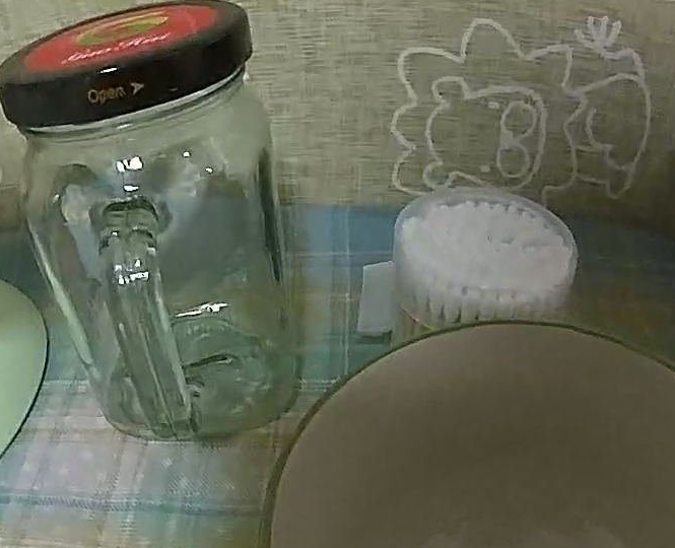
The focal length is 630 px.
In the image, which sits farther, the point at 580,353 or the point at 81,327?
the point at 81,327

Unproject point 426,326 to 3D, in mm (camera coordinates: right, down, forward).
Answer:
(26, 15, 184)

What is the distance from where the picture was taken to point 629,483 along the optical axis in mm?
145

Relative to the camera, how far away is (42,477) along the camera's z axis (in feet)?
0.676

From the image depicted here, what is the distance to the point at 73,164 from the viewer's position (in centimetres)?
14.8

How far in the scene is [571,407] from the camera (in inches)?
6.08

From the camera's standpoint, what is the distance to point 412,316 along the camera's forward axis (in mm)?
187

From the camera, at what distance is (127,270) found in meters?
0.152

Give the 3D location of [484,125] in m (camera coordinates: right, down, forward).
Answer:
(0.069, -0.072, 0.286)

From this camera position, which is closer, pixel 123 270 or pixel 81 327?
pixel 123 270

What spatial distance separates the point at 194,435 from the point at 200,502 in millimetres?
26

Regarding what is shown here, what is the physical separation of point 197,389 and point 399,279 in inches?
2.91

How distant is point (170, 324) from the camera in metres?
0.168

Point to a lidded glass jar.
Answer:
(161, 236)

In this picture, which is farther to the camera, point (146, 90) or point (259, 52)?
point (259, 52)

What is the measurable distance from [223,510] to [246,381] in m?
0.045

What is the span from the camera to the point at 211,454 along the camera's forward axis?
0.213 meters

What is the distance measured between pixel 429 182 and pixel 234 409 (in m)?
0.157

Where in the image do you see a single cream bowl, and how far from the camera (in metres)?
(515, 501), 0.153 metres
